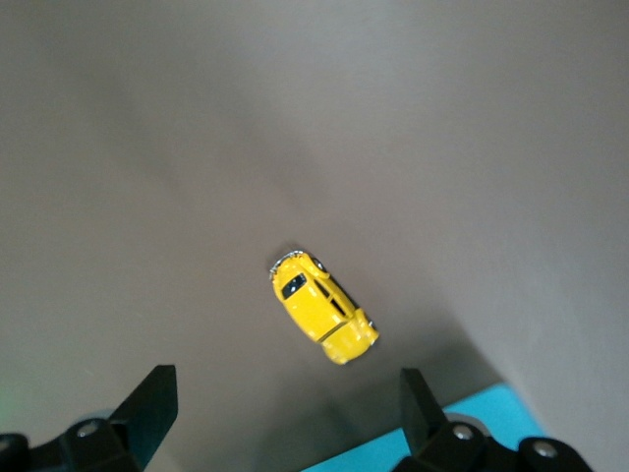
Measure the width of the car at (323, 308) from the image. Answer in inches. Answer in JSON.
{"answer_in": 1.9}
Between the teal bin at (506, 415) and the car at (323, 308), what's the distance in inches? Answer in JSON.
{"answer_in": 7.3}
Roughly how long would you say the car at (323, 308) is in inches? Answer in JSON.
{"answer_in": 4.3}
